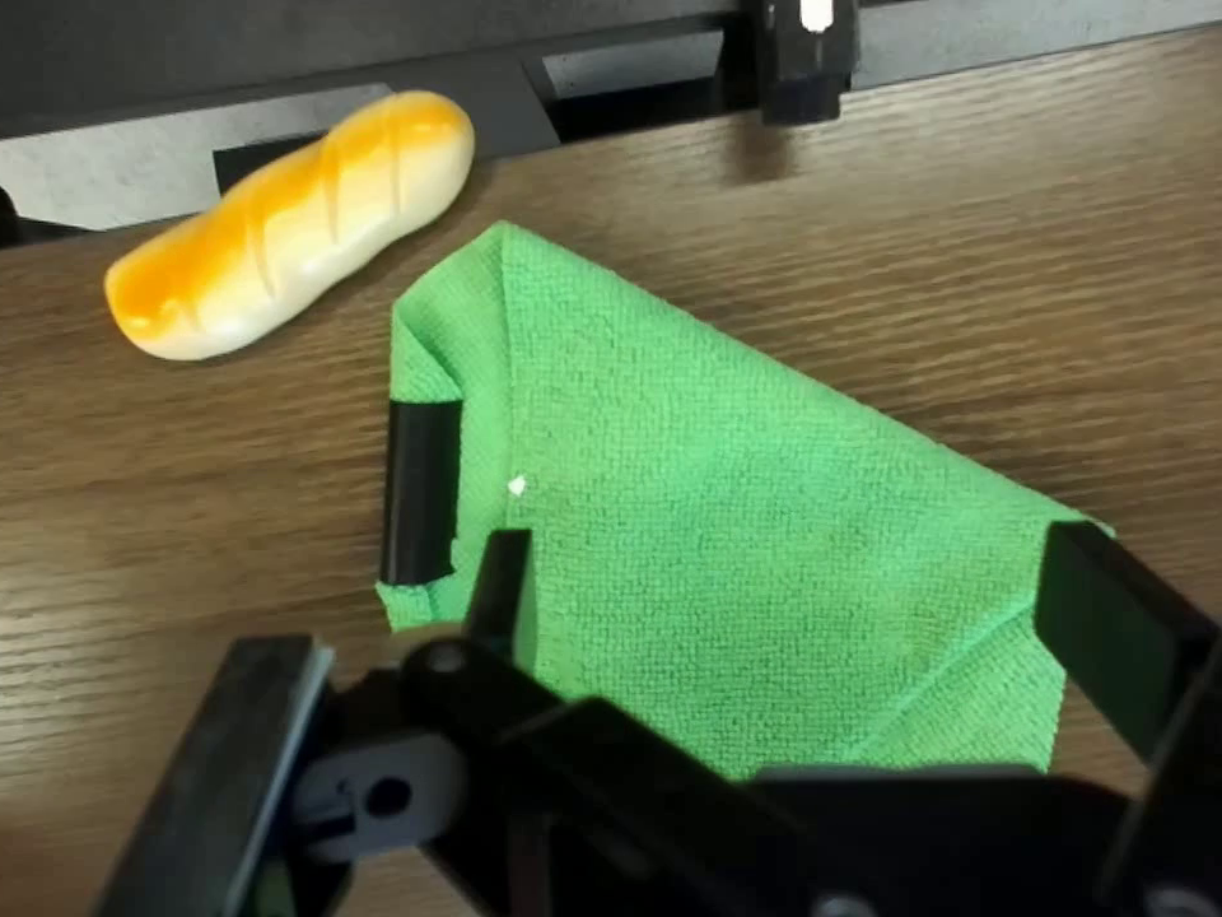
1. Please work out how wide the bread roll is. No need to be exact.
34mm
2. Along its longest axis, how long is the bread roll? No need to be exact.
105mm
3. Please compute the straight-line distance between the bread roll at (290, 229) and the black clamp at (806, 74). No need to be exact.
131mm
